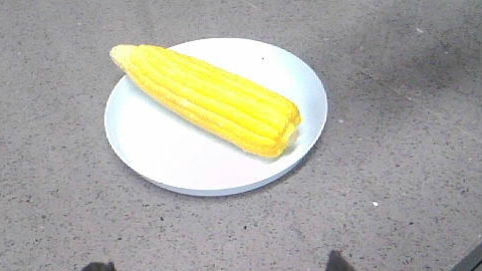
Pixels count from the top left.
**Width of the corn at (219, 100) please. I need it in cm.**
Something like 4.7 cm.

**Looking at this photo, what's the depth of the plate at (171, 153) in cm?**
I'd say 39.5 cm.

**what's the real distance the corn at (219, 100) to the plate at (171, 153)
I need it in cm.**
The distance is about 5.9 cm.

